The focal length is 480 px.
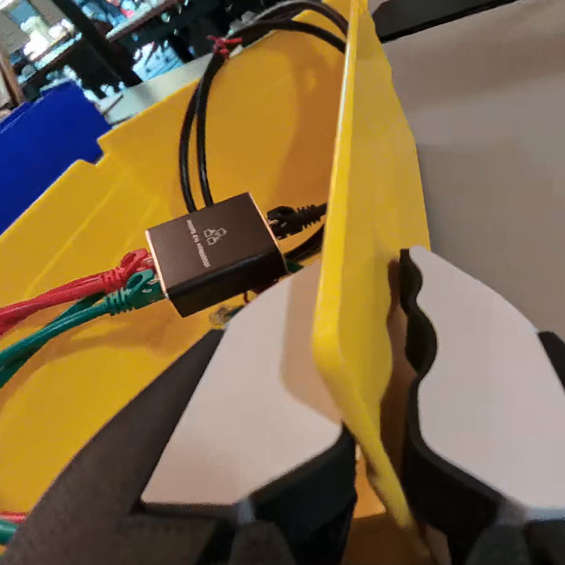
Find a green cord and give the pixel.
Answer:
[132, 295]

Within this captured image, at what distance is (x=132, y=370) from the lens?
266 millimetres

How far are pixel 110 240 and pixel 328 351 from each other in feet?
0.867

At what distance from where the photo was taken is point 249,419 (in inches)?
3.12

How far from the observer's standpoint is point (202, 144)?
0.296 m

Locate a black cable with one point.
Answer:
[187,141]

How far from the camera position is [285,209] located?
0.844 ft

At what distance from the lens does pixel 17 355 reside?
0.732ft

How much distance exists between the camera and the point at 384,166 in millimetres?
181

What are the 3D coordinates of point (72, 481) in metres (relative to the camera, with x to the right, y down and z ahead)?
(-0.028, 0.028, 0.075)

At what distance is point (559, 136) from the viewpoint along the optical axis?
0.774ft

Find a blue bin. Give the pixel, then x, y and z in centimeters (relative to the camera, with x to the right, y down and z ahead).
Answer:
(0, 178), at (-37.0, -14.4, 75.2)

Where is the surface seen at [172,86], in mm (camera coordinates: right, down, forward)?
(-180, -349, 903)

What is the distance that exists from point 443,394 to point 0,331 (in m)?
0.232

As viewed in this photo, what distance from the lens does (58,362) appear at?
24.0 centimetres

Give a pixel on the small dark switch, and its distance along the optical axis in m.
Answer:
[215,252], 0.199 m
